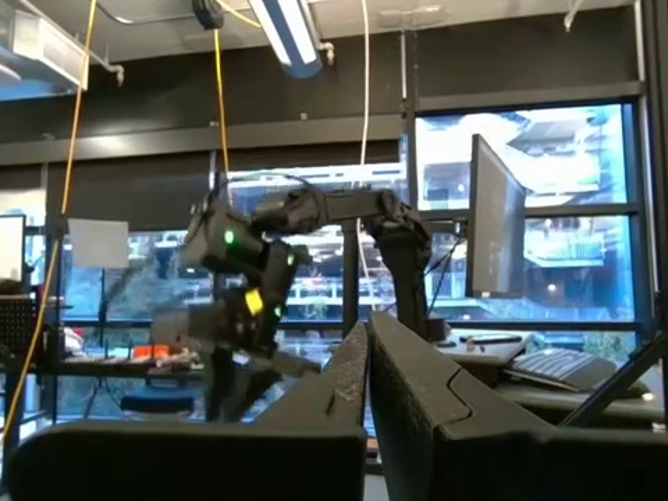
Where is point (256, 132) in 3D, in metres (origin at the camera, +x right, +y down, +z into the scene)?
(-0.576, -0.872, 3.327)

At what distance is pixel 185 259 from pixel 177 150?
3.198 metres

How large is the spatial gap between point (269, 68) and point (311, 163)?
2.595ft

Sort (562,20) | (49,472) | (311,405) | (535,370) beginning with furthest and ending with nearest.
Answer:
(562,20) > (535,370) > (311,405) > (49,472)

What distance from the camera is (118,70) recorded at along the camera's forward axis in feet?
11.190

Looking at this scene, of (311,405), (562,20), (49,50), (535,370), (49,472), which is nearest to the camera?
(49,472)

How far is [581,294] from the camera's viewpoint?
3232 mm

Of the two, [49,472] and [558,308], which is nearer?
[49,472]

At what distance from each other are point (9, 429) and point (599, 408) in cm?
278.7

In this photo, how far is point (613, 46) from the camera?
10.285 feet

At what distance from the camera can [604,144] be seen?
320.9 cm

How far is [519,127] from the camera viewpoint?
325.8 cm

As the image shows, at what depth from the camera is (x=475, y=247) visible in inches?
39.27

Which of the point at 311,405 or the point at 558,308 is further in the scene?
the point at 558,308

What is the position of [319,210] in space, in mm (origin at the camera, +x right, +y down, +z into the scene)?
(-18, -47, 539)

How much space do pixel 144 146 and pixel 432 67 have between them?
2.221 m

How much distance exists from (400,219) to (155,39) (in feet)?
10.879

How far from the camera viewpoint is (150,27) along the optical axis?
3126 mm

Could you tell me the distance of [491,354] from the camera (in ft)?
3.633

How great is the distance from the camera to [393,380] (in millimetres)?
77

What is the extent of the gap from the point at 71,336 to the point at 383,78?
2.605 metres

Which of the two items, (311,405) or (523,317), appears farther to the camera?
(523,317)

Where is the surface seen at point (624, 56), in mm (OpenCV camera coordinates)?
(1963, -1316, 3124)
